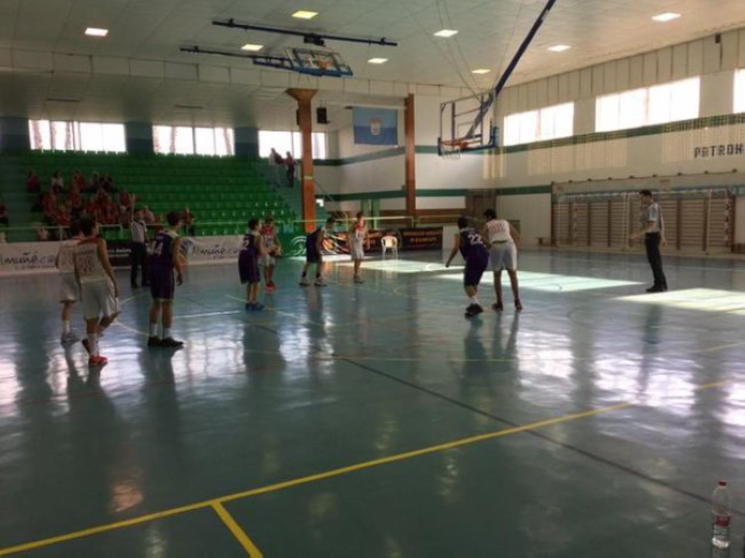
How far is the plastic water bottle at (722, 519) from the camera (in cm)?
303.7
